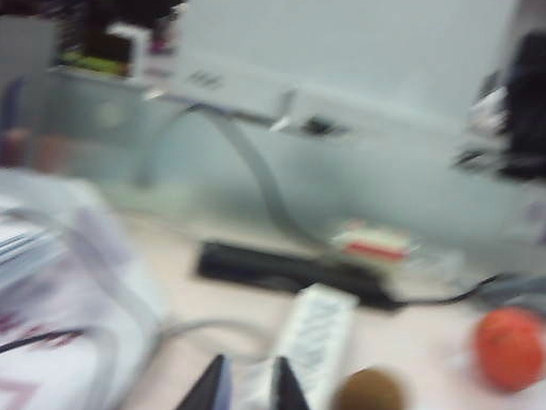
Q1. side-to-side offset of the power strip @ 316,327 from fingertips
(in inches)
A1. Right 0.9 in

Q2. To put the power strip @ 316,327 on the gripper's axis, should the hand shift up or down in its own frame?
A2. Down

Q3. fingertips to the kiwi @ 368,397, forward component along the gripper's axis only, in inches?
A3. Approx. 7.1 in

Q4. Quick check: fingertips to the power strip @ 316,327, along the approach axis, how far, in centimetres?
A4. Approx. 27.0 cm

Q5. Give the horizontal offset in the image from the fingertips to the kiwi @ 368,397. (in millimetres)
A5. Right 61 mm

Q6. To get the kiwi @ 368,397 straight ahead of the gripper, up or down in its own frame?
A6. Down

